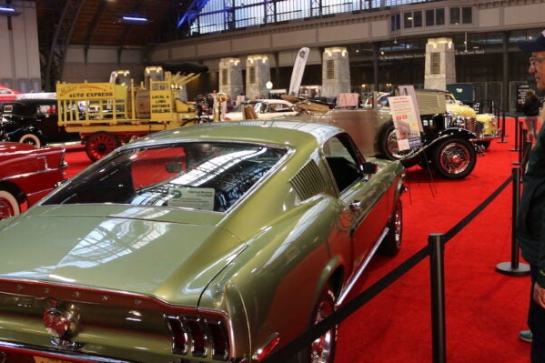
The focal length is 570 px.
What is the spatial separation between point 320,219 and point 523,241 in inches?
43.5

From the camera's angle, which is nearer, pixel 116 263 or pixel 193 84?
pixel 116 263

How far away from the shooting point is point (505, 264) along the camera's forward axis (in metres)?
5.40

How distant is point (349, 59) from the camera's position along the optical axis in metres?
37.7

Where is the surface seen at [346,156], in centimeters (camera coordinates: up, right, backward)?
(22, 65, -504)

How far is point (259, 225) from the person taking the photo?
296cm

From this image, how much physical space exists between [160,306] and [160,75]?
138ft

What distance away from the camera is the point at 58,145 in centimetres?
1790

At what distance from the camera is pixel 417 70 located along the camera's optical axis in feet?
125

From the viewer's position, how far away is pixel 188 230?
9.15ft

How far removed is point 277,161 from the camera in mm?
3446

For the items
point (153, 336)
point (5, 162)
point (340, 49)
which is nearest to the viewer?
point (153, 336)

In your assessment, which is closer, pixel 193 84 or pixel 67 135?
pixel 67 135

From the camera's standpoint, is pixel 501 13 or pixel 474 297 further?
pixel 501 13

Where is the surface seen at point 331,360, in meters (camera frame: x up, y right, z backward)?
(-1.02, 0.34, -3.26)

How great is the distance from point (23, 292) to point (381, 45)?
36.2 m

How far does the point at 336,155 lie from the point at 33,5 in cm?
3829

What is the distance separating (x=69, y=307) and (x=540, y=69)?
2288mm

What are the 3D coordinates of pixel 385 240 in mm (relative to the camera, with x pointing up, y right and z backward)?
(-582, 1111, -5652)

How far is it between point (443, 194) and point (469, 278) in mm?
4372

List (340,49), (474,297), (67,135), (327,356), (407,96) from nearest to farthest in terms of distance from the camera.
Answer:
1. (327,356)
2. (474,297)
3. (407,96)
4. (67,135)
5. (340,49)

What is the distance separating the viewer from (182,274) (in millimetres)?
2436

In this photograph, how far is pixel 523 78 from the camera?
3485cm
